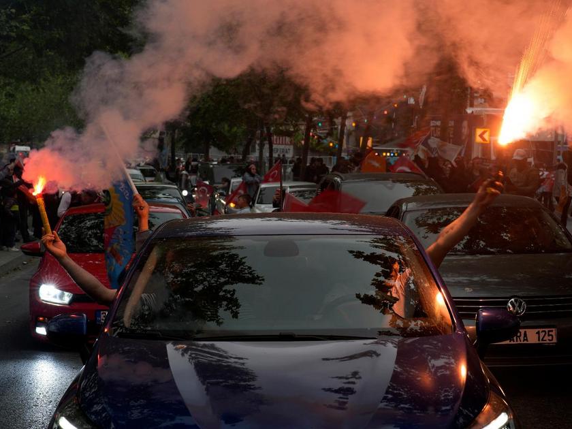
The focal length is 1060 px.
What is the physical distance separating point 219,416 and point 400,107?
37.6 metres

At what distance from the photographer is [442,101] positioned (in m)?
28.6

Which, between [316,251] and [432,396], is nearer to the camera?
[432,396]

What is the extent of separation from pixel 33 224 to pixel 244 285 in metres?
19.3

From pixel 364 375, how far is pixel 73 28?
22.0m

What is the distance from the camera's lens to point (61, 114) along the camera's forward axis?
249 ft

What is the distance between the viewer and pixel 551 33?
1258 cm

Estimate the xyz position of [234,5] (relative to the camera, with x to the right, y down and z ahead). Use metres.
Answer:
(-0.65, -2.62, 13.35)

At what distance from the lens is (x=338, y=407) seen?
3.68 metres

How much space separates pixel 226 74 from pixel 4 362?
18.3ft

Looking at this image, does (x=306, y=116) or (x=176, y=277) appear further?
(x=306, y=116)

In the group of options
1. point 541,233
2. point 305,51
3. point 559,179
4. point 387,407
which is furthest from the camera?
point 559,179

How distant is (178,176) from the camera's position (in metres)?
38.4

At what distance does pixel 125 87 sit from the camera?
12.3 metres

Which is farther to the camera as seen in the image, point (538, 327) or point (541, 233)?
point (541, 233)

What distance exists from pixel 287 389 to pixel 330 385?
167mm

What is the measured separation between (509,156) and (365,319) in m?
25.5

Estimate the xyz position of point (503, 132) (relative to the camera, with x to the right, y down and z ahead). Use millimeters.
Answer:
(1819, -686, 8907)

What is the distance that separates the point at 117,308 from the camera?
4.89 meters

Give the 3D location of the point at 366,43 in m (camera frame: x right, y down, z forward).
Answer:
(1.08, -2.29, 14.21)

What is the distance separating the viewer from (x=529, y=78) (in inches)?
458

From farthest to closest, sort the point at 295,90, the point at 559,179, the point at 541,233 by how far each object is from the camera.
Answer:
the point at 559,179 > the point at 295,90 > the point at 541,233

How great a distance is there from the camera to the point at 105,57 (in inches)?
531
